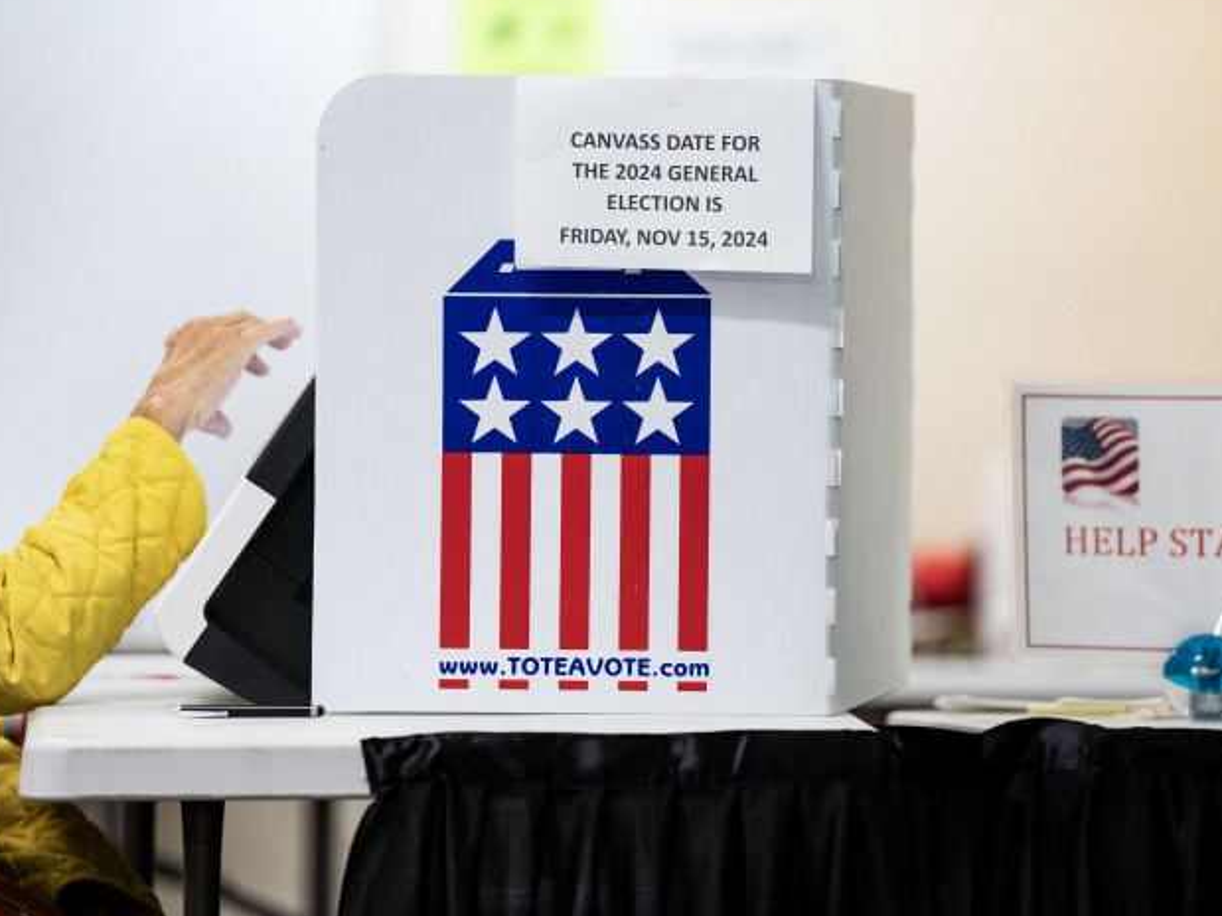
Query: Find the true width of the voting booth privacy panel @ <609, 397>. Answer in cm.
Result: 51 cm
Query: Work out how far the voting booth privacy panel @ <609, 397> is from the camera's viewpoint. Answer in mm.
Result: 1938 mm
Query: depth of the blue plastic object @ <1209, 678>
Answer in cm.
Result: 203 cm
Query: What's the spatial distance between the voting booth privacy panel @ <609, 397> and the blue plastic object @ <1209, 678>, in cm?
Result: 61 cm
